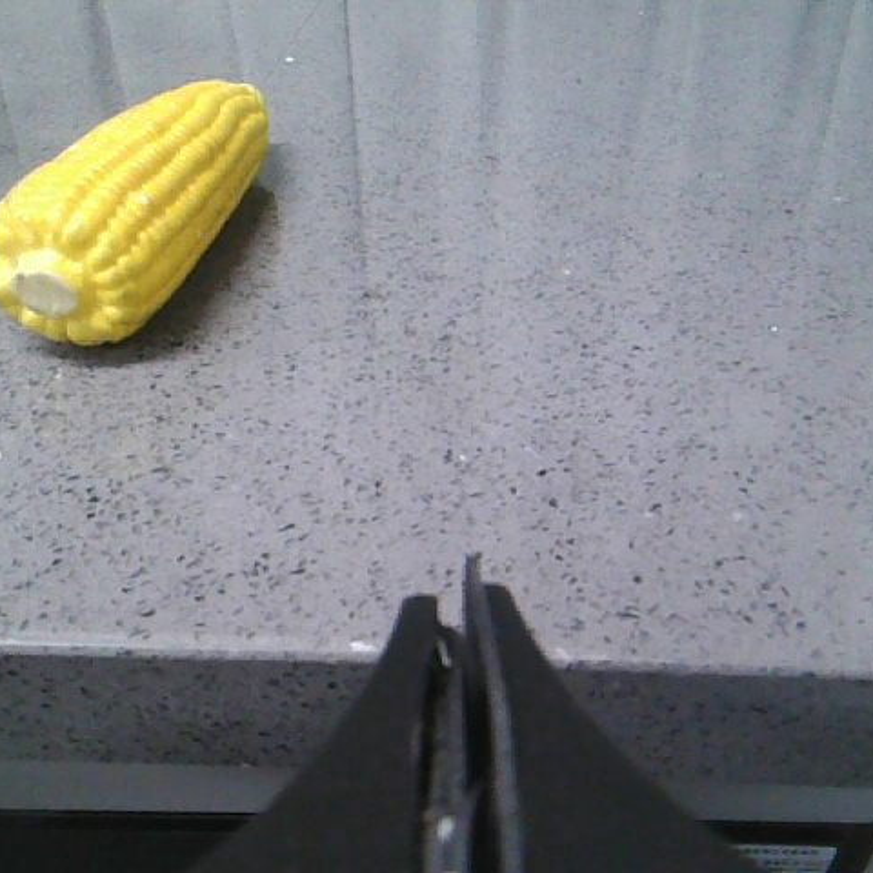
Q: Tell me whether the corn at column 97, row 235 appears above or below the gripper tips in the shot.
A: above
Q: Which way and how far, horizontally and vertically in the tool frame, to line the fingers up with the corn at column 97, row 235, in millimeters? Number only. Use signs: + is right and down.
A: (-98, -31)
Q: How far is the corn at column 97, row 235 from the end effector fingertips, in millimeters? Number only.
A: 180
